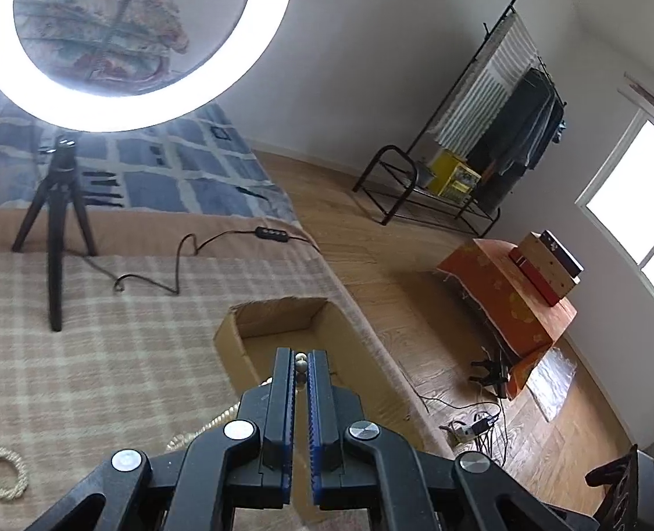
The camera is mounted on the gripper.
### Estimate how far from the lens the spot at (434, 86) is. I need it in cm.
208.3 centimetres

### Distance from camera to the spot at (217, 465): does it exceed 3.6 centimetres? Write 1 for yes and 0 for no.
1

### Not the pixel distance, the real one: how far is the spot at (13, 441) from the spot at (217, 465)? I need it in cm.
30.8 centimetres

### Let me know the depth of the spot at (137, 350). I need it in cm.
35.0 centimetres

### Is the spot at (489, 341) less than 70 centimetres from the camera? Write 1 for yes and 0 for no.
0

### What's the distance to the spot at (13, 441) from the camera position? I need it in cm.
19.5 centimetres

